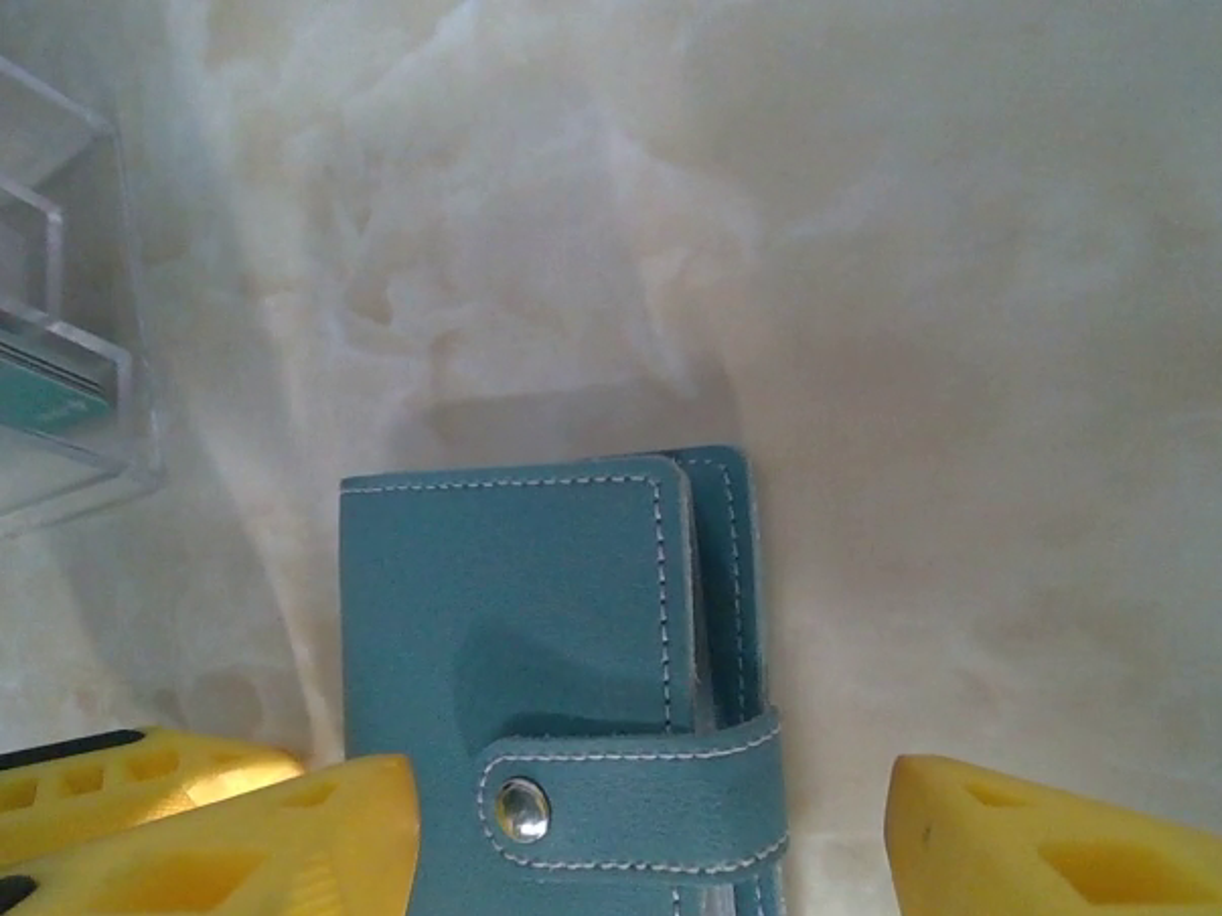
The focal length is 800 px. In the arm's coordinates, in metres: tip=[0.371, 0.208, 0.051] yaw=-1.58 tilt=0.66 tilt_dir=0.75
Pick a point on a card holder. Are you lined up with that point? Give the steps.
Card holder: at (552, 623)
Where the gripper would land if lowered straight down: (727, 744)
Offset right in the image ≈ -0.028 m
Offset up in the image ≈ 0.016 m
Image right, in the arm's axes = (cos(yaw), sin(yaw)) = (cos(-1.58), sin(-1.58)) = (-0.009, -1.000)
Image up, in the arm's axes = (-sin(yaw), cos(yaw)) = (1.000, -0.009)
Move = offset right × image right + offset up × image up = -0.028 × (-0.009, -1.000) + 0.016 × (1.000, -0.009) = (0.016, 0.028) m
Goal = tip + move = (0.371, 0.208) + (0.016, 0.028) = (0.387, 0.236) m
Distance to move = √(0.016² + 0.028²) = 0.032 m
Lined up (within 0.02 m)? 0.032 ≥ 0.02, so no
